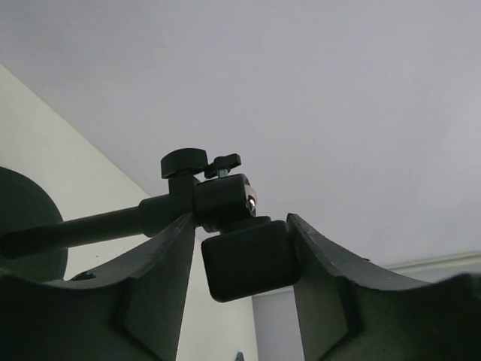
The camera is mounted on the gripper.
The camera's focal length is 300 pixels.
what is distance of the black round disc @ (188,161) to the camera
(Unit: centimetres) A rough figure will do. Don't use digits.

sixteen centimetres

